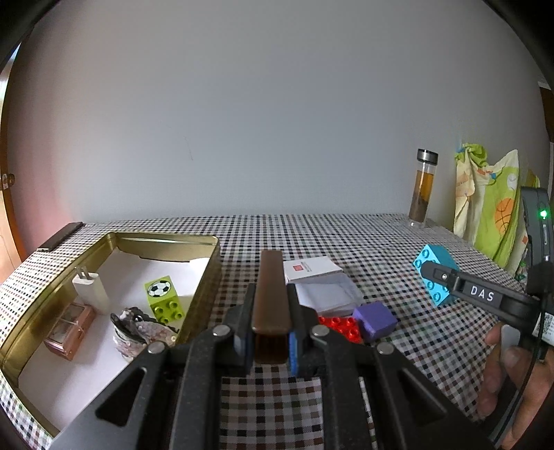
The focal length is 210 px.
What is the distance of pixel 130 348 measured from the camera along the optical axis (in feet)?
0.413

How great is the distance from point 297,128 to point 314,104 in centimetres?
7.6

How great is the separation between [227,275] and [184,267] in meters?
0.063

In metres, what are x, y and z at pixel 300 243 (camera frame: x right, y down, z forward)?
(0.053, 0.012, 0.378)

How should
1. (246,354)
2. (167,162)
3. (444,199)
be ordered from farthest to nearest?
(444,199), (167,162), (246,354)

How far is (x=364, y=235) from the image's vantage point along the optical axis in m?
0.420

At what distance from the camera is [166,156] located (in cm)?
42.8

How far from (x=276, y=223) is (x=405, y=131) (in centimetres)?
46.4

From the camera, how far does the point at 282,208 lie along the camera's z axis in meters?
0.517

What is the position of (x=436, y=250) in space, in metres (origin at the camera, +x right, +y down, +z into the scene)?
(0.179, 0.015, 0.178)

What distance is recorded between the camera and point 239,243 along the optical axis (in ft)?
1.211

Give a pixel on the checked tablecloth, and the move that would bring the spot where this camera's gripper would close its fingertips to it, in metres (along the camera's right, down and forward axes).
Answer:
(364,242), offset (0.183, -0.022, 0.257)

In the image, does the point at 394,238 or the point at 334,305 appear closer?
the point at 334,305

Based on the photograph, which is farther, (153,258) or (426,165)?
(426,165)

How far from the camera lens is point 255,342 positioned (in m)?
0.082

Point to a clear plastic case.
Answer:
(327,294)

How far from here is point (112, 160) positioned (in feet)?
1.326

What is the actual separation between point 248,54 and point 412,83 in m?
0.476

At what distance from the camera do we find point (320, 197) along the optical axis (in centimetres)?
51.7
